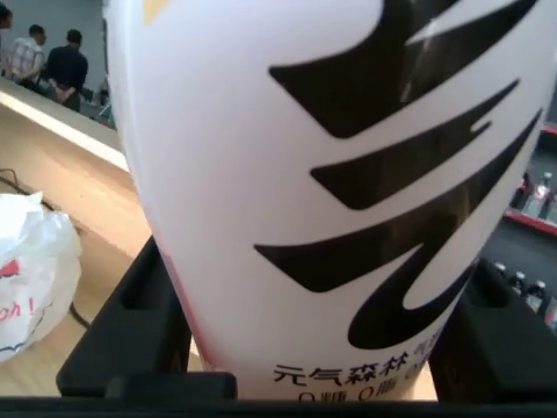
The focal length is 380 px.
If I'm looking through this camera, how far away is point [159, 84] in mm?
48
If I'm looking through this camera, how far away is point [1, 304] in mm?
267
If I'm looking through this camera, how far away is point [374, 100] in mm?
45
